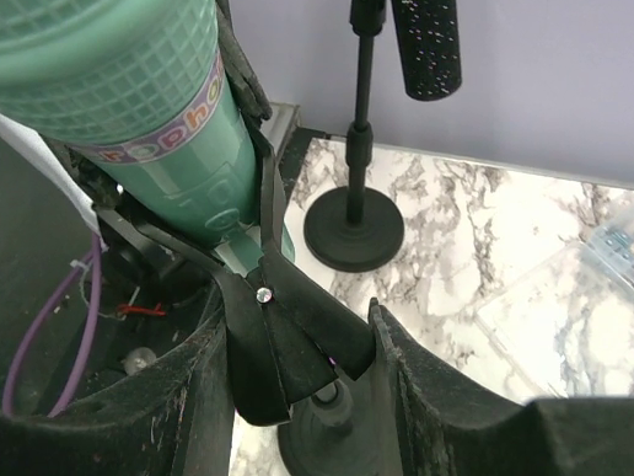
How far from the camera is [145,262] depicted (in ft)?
1.255

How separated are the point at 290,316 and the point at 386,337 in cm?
2.6

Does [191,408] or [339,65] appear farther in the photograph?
[339,65]

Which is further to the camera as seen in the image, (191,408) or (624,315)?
(624,315)

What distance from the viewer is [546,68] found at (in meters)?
0.515

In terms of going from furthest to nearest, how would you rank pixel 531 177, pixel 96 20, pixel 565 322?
1. pixel 531 177
2. pixel 565 322
3. pixel 96 20

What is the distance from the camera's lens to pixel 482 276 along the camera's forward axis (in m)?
0.497

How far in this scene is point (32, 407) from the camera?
0.429 metres

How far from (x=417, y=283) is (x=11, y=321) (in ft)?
1.344

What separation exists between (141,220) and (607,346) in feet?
1.530

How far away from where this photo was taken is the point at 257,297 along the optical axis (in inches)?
5.05

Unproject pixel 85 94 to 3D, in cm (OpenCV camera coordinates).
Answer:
(-3.3, -2.1, 7.0)

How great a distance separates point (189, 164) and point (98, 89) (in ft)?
0.105

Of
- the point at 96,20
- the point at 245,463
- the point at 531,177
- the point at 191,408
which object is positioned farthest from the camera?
the point at 531,177

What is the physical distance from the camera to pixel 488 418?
0.064 metres

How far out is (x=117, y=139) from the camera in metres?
0.084

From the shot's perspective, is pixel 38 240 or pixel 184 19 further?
pixel 38 240

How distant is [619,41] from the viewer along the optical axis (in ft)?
1.559

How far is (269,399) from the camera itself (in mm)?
120

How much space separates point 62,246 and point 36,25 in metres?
0.534

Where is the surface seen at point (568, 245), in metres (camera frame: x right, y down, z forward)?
(0.272, 0.008, 0.514)

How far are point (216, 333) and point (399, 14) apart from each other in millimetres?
247

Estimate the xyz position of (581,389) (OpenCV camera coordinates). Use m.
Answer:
(0.239, 0.137, 0.424)
